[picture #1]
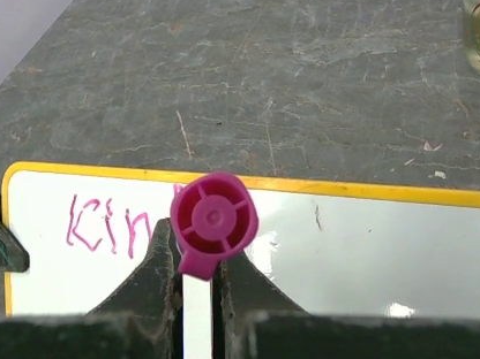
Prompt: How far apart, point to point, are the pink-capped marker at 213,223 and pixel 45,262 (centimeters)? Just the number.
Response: 22.5

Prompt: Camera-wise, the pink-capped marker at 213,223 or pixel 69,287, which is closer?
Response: pink-capped marker at 213,223

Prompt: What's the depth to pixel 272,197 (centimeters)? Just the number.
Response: 20.0

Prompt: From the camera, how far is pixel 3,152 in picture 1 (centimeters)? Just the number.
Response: 55.0

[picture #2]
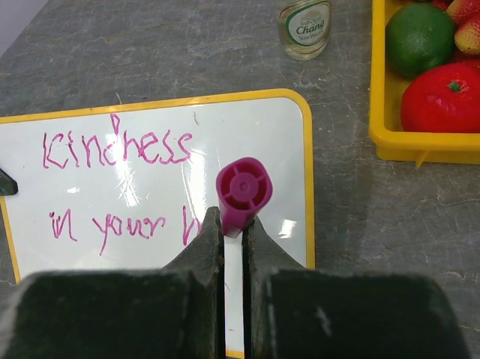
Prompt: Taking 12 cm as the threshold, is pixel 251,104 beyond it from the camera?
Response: Yes

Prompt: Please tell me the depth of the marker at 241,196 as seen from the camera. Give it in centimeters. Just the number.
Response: 7.1

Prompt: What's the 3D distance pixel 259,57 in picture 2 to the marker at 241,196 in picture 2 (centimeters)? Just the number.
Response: 38.6

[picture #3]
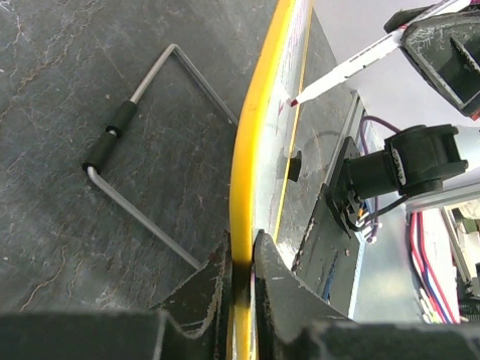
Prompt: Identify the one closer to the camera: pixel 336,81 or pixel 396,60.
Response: pixel 336,81

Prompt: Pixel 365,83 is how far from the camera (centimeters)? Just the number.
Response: 80.5

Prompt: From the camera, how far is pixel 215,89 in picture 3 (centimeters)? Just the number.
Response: 35.8

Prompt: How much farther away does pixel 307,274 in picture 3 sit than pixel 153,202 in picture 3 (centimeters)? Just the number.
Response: 14.8

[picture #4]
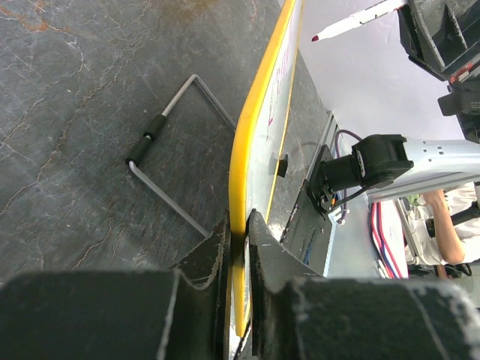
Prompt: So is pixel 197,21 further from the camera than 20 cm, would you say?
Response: Yes

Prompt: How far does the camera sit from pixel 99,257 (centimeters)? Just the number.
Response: 18.6

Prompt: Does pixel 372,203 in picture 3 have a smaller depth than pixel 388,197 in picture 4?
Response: Yes

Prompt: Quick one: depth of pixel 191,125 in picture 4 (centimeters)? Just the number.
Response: 29.7

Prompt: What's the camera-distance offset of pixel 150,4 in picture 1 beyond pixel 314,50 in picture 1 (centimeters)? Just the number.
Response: 15.7

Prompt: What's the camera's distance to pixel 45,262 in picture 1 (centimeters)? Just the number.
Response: 27.6

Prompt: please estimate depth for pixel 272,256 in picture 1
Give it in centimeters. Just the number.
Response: 20.2

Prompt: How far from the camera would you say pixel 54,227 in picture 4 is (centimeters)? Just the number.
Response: 16.9

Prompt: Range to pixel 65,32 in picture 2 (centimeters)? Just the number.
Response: 57.1

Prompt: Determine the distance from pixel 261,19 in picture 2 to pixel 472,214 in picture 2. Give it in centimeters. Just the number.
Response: 37.5

